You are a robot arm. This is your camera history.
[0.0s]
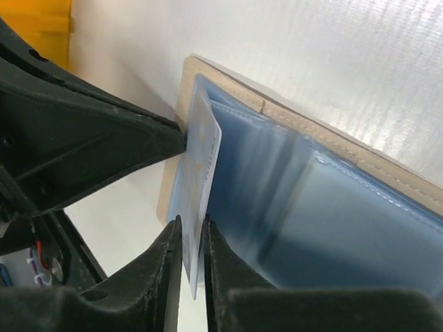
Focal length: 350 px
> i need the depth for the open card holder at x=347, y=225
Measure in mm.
About 125 mm
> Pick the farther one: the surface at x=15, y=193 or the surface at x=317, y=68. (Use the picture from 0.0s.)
The surface at x=15, y=193
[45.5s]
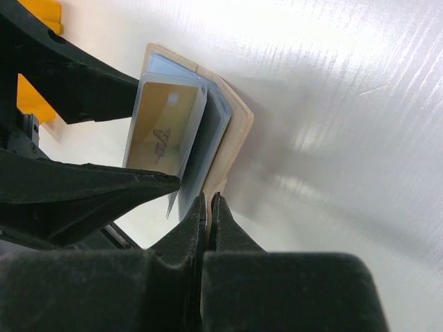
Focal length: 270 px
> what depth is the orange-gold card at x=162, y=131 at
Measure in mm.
About 171 mm
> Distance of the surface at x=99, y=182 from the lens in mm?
About 133 mm
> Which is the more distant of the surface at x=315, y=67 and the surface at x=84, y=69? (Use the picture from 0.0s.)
The surface at x=84, y=69
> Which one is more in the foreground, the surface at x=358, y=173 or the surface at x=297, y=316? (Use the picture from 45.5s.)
The surface at x=297, y=316
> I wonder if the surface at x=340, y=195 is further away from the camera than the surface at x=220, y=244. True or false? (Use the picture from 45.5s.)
True
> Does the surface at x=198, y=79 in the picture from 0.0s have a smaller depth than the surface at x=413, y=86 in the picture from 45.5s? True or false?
False
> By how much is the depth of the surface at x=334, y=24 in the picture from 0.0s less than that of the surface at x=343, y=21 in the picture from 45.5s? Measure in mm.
32 mm
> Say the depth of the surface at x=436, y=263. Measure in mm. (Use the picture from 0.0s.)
About 104 mm
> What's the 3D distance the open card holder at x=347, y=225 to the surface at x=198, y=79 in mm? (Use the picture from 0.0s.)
About 98 mm
